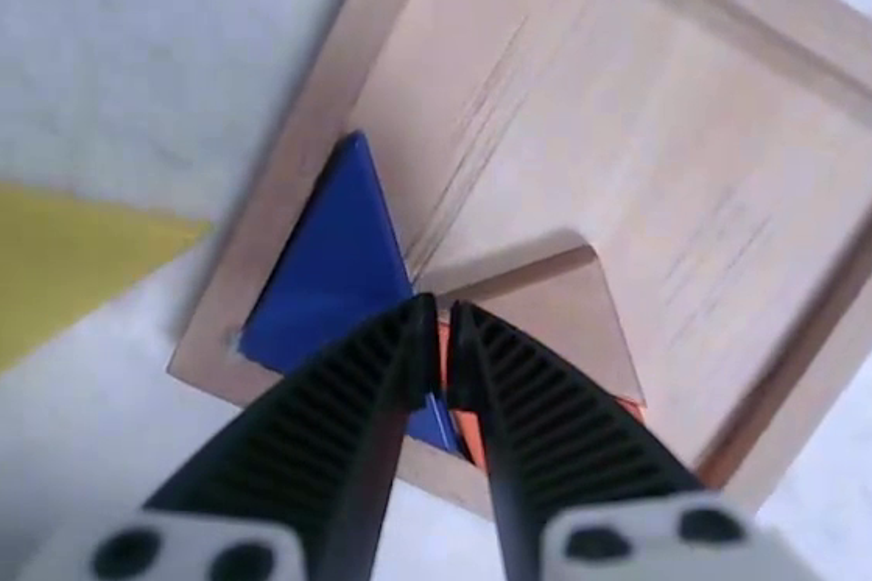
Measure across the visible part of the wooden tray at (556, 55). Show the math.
Actual size ≈ 12.6 cm
Edges: (310, 75), (867, 350)
Size in pixels = √((867 - 310)² + (350 - 75)²) = 621 px
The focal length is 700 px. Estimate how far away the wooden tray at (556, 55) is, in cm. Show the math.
Depth = focal length × actual size / size in pixels = 700 × 12.6 / 621 = 14.2 cm
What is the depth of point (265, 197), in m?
0.135
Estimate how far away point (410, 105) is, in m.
0.135
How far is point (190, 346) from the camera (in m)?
0.141
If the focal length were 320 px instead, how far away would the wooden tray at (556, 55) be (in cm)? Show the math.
Depth = focal length × actual size / size in pixels = 320 × 12.6 / 621 = 6.5 cm
